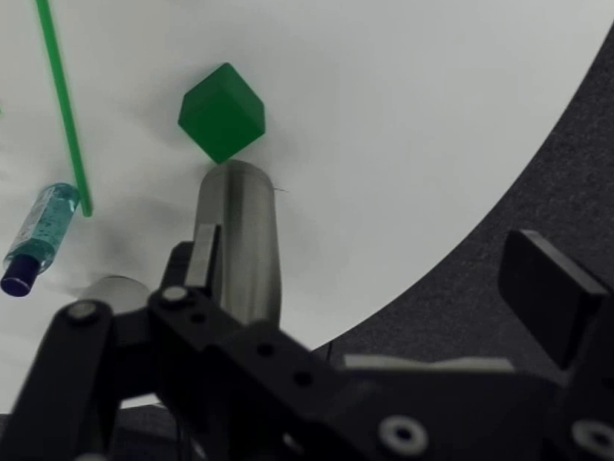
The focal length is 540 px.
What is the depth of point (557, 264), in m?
0.139
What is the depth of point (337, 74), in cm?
45.7
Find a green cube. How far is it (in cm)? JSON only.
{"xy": [222, 106], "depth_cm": 42.3}
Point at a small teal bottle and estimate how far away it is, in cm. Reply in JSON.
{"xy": [34, 247], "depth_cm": 46.1}
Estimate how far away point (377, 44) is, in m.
0.442
